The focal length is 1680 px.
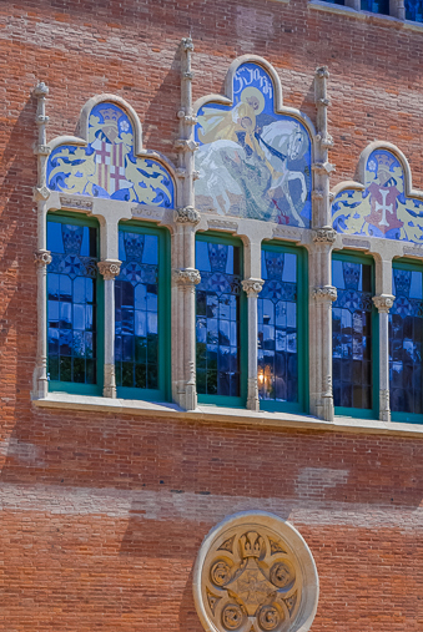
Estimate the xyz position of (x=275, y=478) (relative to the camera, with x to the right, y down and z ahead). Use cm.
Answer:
(74, 190, 1962)

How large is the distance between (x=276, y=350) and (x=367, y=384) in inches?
53.8

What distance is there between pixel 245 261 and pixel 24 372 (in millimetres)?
3209

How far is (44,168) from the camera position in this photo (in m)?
18.8

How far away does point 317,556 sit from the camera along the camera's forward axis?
19.7 meters

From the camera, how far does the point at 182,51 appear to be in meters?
20.0

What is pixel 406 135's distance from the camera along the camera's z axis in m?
21.6

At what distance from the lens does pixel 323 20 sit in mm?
21159

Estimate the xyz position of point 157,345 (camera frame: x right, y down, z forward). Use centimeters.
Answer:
(-62, 35, 1940)

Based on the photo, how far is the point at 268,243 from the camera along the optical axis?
20348mm

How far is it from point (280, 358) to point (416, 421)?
2.11 meters

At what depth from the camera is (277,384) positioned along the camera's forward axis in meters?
20.1

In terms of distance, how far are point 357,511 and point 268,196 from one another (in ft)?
13.0

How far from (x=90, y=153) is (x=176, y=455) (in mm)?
3548

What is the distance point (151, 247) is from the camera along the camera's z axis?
64.2 feet

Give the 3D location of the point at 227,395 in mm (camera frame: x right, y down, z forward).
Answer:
(189, 935, 19683)

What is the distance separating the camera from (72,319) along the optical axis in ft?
61.8

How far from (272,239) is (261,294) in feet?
2.23
